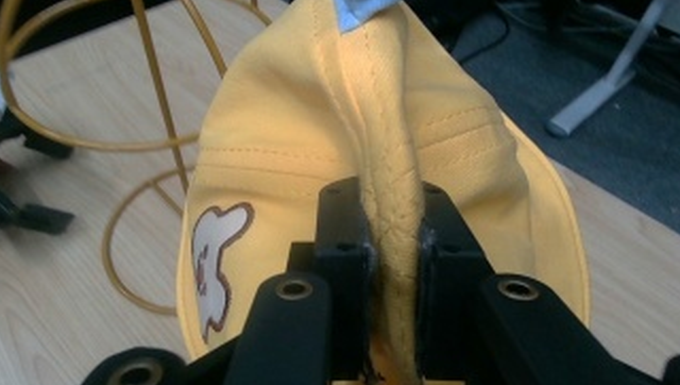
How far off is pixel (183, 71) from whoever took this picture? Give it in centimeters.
55.2 centimeters.
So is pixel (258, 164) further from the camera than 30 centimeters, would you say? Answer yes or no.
No.
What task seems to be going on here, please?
Picking up or moving a hat
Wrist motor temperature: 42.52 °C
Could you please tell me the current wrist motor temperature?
42.52 °C
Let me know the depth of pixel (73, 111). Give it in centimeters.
49.6 centimeters.
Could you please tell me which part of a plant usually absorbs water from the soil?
The roots
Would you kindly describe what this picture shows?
A black gripper pinches a yellow fabric hat with a white cartoon animal patch, above a light wood-look floor with a looped yellow cable and a dark carpet nearby.
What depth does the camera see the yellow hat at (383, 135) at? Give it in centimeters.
9.5 centimeters.
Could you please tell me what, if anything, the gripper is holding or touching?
A yellow fabric hat
